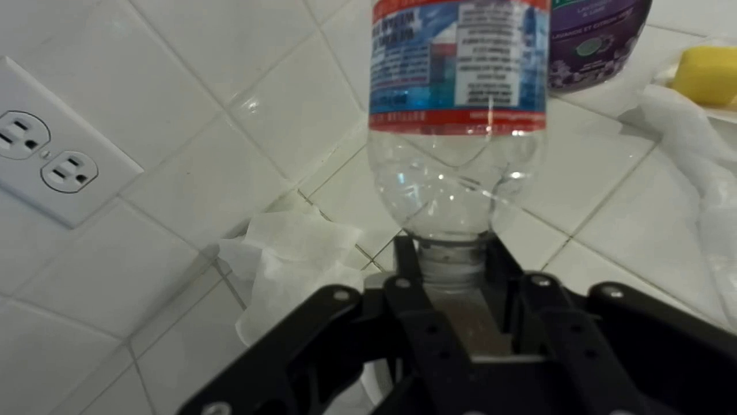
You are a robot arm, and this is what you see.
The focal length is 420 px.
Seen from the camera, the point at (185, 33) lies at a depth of 30.4 cm.
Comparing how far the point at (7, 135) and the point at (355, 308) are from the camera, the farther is the point at (7, 135).
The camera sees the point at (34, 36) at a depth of 25.4 cm.
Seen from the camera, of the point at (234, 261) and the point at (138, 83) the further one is the point at (234, 261).
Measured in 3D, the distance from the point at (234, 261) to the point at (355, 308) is 28.5 cm.
